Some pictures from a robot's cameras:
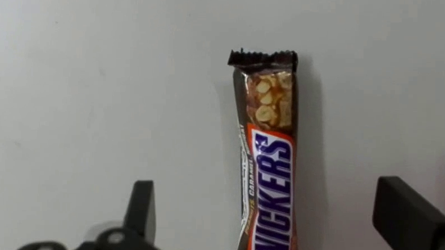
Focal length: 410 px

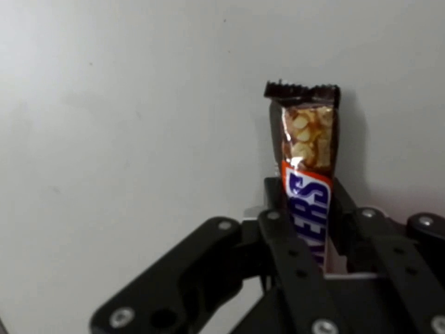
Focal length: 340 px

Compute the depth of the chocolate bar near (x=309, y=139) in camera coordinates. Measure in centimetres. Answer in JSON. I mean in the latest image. {"estimate_cm": 14.3}
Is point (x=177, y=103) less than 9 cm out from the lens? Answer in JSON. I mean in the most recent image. {"estimate": false}
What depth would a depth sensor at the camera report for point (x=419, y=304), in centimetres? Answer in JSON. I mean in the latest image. {"estimate_cm": 7.3}
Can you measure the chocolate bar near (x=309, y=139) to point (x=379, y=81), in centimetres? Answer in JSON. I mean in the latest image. {"estimate_cm": 5.0}
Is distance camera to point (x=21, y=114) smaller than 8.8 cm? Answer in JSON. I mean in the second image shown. {"estimate": false}
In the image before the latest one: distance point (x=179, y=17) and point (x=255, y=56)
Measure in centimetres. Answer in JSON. {"estimate_cm": 4.5}
